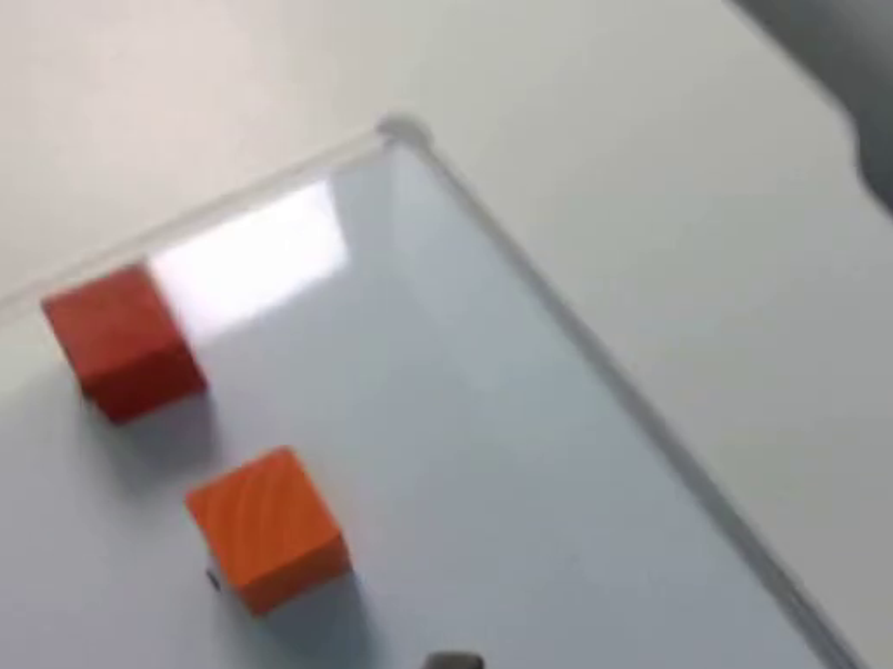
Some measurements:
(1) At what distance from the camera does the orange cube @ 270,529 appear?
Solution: about 42.2 centimeters
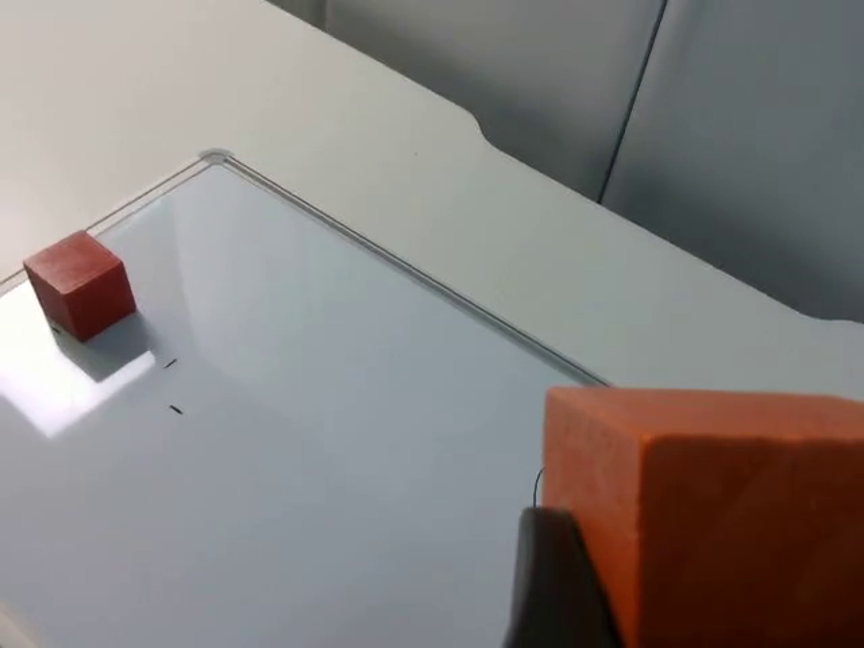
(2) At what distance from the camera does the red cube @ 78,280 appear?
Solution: about 57.1 centimeters
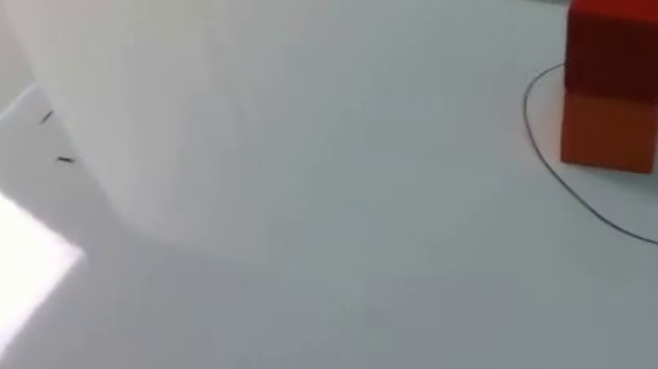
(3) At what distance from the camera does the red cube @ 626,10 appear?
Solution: about 44.0 centimeters
